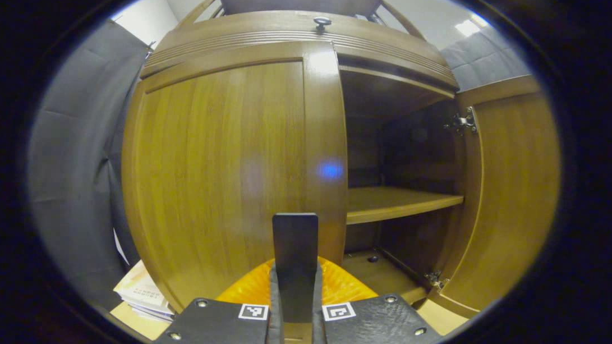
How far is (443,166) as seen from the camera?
1.049ft

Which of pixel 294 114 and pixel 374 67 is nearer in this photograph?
pixel 294 114

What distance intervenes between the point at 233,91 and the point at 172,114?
0.273 feet

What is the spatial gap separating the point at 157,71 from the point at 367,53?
33.5 centimetres

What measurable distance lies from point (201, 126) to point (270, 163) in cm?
9.1

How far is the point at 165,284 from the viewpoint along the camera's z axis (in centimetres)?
16.2

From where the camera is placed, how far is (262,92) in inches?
6.61

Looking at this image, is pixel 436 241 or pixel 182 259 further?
pixel 436 241

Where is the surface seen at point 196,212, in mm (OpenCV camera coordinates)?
(-120, 52, 165)

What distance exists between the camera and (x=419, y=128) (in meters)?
0.40

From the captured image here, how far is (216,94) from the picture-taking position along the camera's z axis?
0.537 feet

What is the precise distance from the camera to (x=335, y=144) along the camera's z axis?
168 mm

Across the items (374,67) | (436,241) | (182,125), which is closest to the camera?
(182,125)

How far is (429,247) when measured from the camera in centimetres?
34.3

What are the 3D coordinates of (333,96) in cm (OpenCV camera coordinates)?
(2.9, -8.7, 16.7)

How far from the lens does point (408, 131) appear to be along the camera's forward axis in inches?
17.68

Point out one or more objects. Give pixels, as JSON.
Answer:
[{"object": "small knob", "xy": [322, 22]}]

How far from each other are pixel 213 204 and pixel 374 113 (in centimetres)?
48.8
